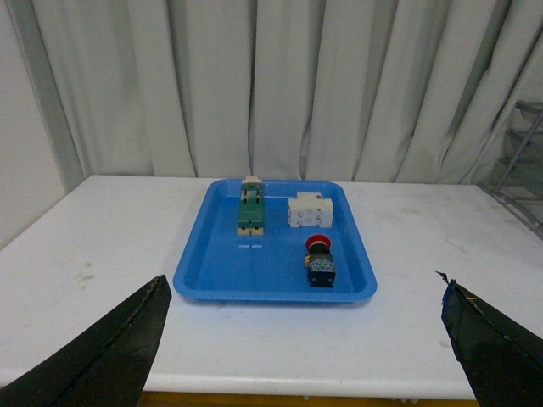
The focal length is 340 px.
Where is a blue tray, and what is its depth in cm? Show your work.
Location: (225, 266)
Edge pixels: (188, 240), (361, 242)
Size in the image = sqrt((361 - 188)^2 + (242 - 240)^2) = 173 px
Actual size: about 26.3 cm
Distance from the camera = focal length * actual size / size in the image = 340 * 26.3 / 173 = 51.7 cm
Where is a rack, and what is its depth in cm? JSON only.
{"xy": [517, 188], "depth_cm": 68.5}
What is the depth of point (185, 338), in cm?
39.7
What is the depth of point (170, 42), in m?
0.597
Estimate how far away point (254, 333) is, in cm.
40.5
